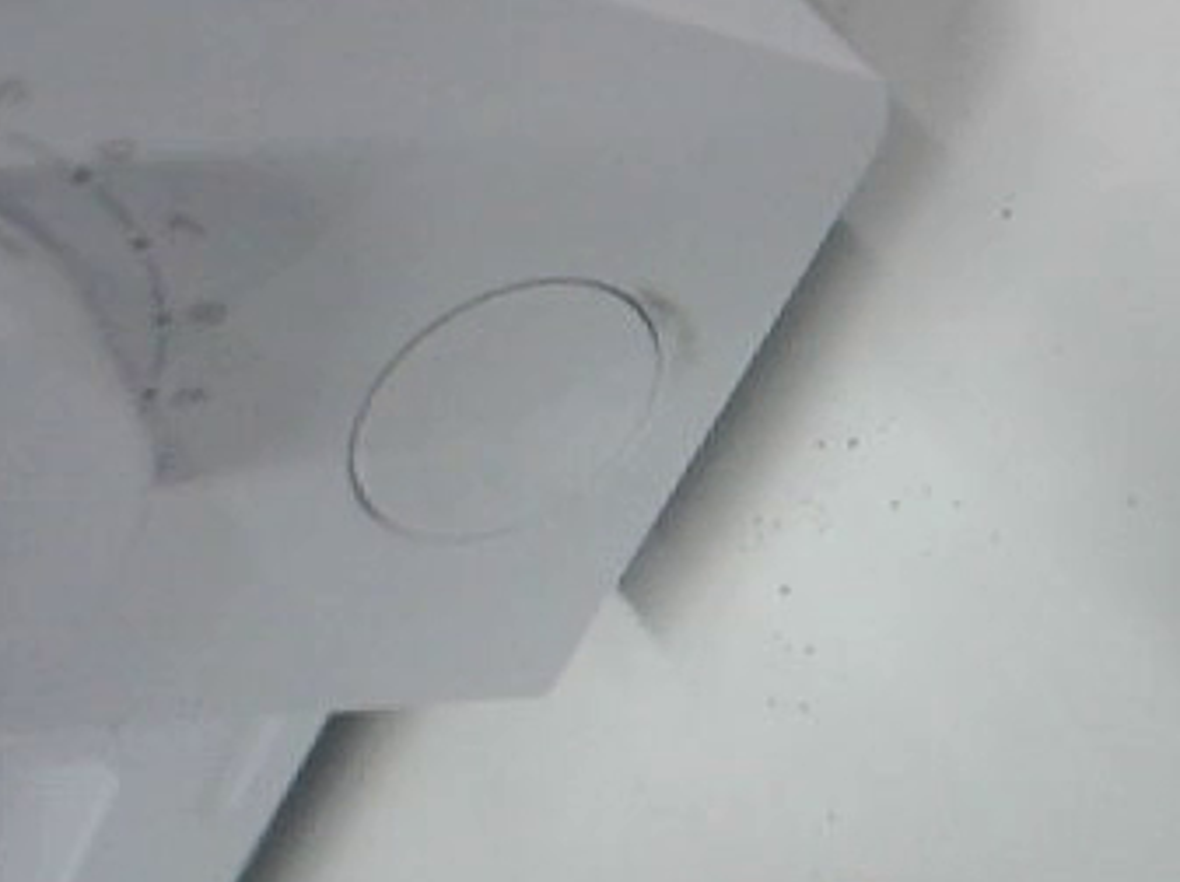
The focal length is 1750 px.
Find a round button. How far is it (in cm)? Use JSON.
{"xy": [505, 407], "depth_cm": 17.7}
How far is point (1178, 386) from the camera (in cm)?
17.6
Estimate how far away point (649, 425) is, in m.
0.190
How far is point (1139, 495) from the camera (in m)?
0.178
